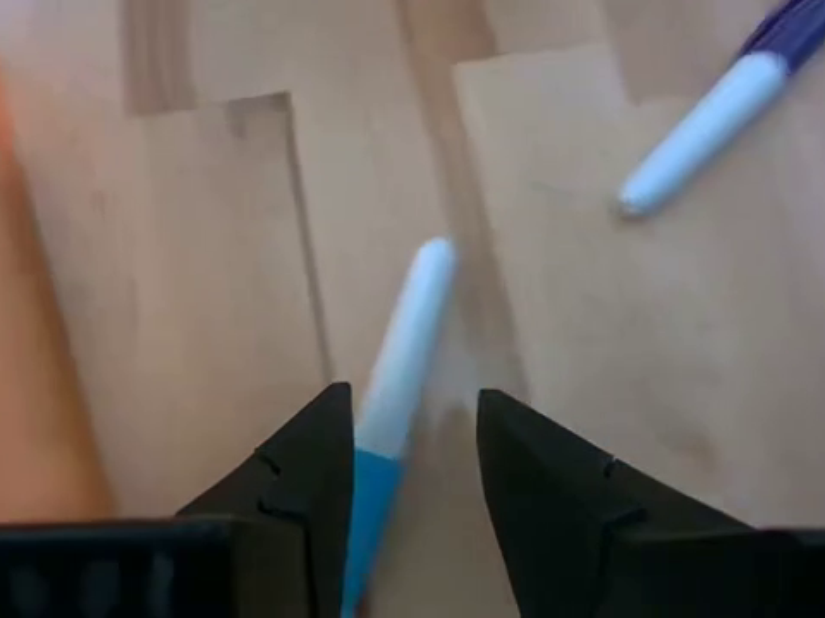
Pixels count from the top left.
Input: If your gaze crosses the photo side to side and lands on the purple-capped marker seen at (719, 103) later than the blue-capped marker seen at (399, 368), which edge is it heading toward, left or right?
Options: right | left
Output: right
Input: A vertical partition drawn in the image halfway between the blue-capped marker seen at (399, 368) and the purple-capped marker seen at (719, 103) splits the picture in two. Which part holds the blue-capped marker seen at (399, 368): right or left?
Options: left | right
Output: left
